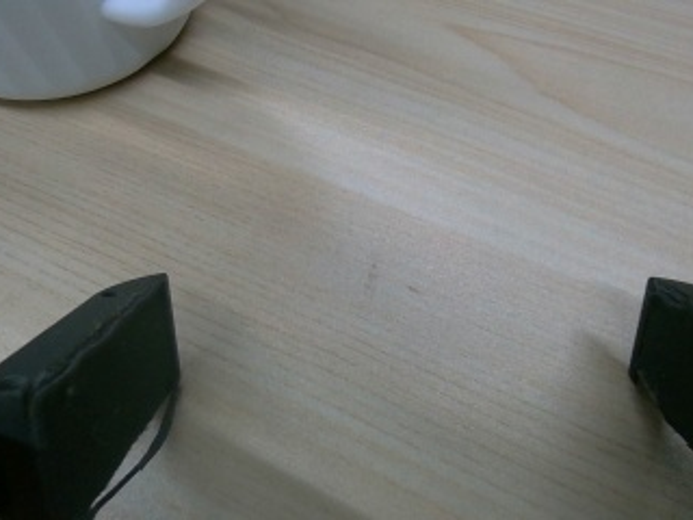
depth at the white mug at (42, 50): 0.119m
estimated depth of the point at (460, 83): 0.136m
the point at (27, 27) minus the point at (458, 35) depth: -0.032m
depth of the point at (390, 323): 0.104m
